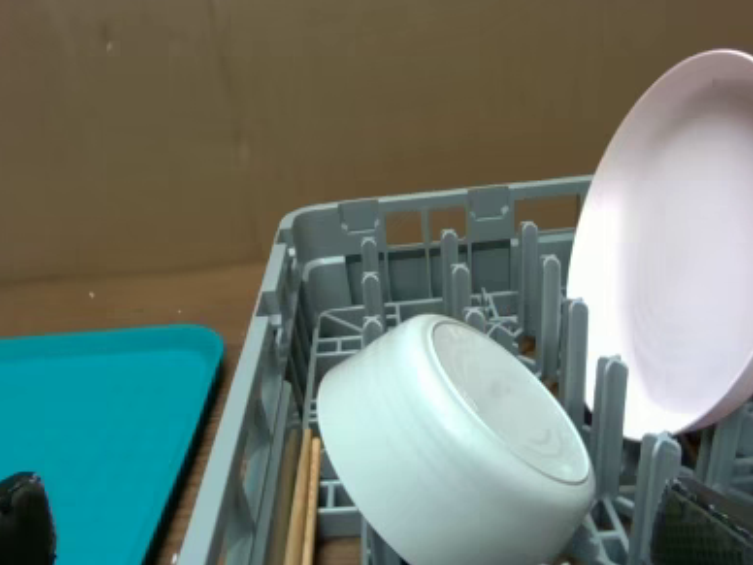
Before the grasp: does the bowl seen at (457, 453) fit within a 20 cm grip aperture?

Yep.

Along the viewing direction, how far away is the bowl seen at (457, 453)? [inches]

Around 8.2 in.

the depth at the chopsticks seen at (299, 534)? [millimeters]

Around 292 mm.

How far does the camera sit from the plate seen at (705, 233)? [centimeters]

Around 30.1 cm.

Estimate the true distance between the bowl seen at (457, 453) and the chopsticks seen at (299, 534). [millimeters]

Around 120 mm.

